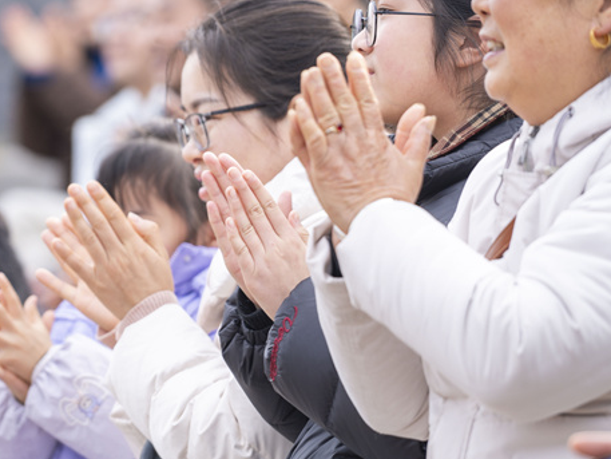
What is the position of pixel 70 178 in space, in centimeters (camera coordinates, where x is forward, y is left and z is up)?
(1360, 129, 28)

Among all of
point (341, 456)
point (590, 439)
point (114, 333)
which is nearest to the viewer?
point (590, 439)

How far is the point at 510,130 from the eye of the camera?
515cm

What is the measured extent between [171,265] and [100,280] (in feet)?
3.75

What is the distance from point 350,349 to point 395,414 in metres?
0.21

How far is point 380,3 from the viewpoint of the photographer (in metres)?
5.29

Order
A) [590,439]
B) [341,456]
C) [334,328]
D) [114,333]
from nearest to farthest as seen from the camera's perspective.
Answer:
1. [590,439]
2. [334,328]
3. [341,456]
4. [114,333]

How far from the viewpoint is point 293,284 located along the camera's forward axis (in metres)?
4.67

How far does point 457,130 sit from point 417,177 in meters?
1.43

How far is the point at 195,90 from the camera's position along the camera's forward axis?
6189 mm

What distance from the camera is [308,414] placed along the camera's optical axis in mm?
4496

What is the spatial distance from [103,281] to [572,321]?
2.16m

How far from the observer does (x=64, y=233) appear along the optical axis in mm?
5470

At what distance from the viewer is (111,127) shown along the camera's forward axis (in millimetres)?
11391

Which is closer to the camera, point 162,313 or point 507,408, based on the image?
point 507,408

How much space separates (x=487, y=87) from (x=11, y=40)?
13.7 meters

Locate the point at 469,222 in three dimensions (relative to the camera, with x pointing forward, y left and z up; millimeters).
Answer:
(4219, -279, 11)

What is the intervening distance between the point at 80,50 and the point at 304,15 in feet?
32.3

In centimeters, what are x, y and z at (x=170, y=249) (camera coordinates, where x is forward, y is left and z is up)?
(679, 37, -5)

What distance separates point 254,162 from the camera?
612 centimetres

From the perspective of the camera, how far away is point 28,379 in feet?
20.8

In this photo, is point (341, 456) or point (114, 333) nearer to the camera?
point (341, 456)
